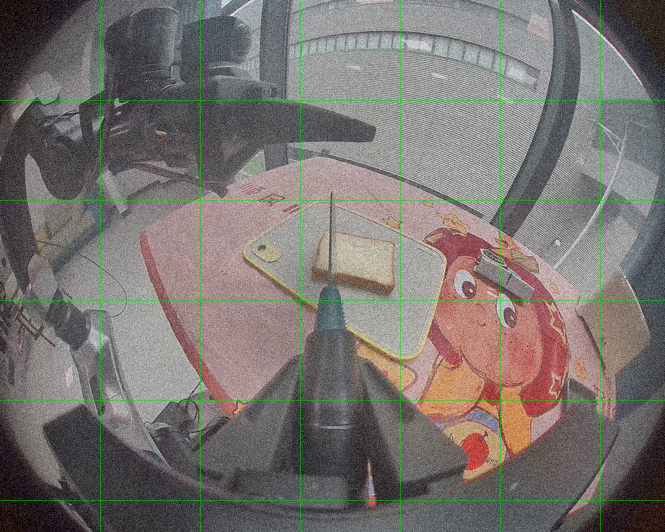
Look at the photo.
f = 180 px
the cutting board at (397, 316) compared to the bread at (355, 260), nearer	The cutting board.
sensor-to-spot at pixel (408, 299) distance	0.20m.
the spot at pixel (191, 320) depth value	0.16m.
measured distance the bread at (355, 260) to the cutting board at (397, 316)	0.08m.
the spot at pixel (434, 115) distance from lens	0.59m.
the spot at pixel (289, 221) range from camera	0.29m.
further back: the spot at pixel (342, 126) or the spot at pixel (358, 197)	The spot at pixel (358, 197).
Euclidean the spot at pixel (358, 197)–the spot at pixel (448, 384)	0.36m.
